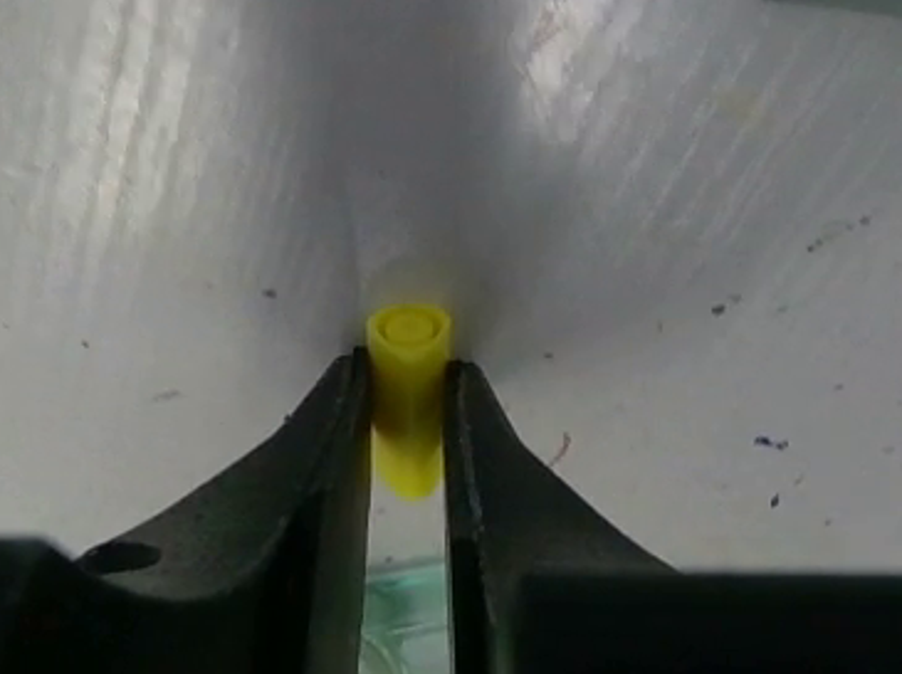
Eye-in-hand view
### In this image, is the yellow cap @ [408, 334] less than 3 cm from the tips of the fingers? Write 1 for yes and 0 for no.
1

